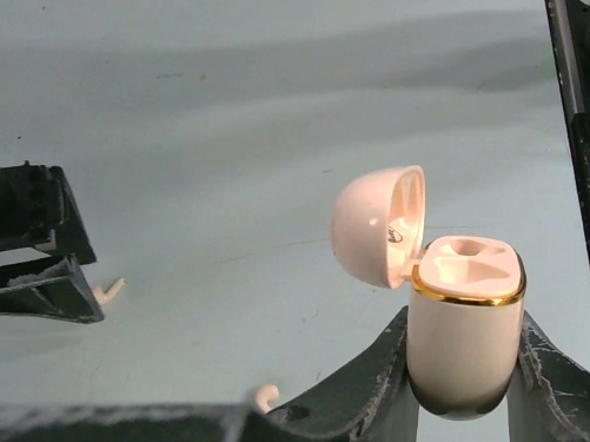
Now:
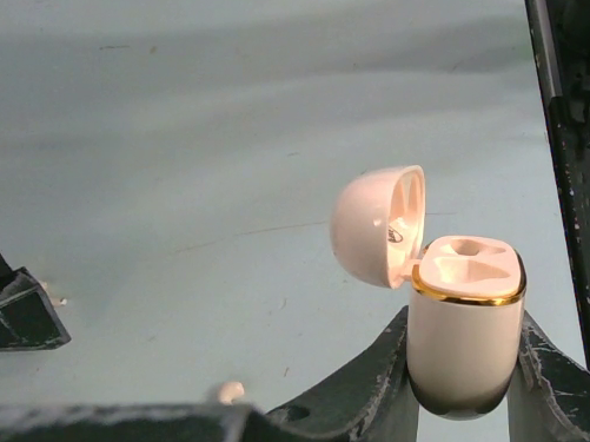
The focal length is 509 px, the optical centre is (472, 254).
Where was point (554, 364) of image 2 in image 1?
on the gripper
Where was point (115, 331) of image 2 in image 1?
[163, 336]
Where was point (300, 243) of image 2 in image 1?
[333, 254]
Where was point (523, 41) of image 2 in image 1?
[546, 60]
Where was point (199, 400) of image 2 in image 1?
[237, 401]
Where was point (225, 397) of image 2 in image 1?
[261, 399]
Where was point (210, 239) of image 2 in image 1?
[249, 251]
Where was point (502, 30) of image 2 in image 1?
[526, 50]
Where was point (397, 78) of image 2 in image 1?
[425, 98]
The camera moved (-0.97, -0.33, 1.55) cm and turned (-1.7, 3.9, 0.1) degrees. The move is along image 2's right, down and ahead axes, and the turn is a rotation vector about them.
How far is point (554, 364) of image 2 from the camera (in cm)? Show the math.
Match in image 1: it moves with the camera, so can't triangulate
Depth by eye ≈ 10.0 cm
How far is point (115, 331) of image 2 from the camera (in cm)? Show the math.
Match in image 1: (163, 336)
Lens distortion: small
Corrected for the turn = (163, 336) rotated by (1.7, -3.9, -0.1) degrees = (115, 325)
Parallax in y = 325 - 331 = -6 px, too small to triangulate
Depth by eye ≈ 39.3 cm
